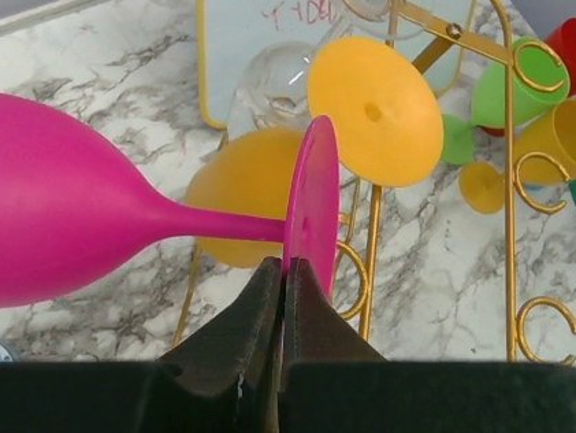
Which is the closer of the two, pixel (64, 169) or pixel (534, 171)? Reply in plain English.
=> Pixel (64, 169) is nearer the lens.
Which is nearer in depth, pixel (95, 244) or pixel (184, 295)? Reply in plain English.
=> Pretty sure it's pixel (95, 244).
Seen from the camera, which is farther off, pixel (478, 317) or pixel (43, 176)? Reply in plain English.
=> Pixel (478, 317), I'd say.
How far does the camera sit from pixel (319, 85) in centimeters? Reply in plain English.
=> 23.2 centimeters from the camera.
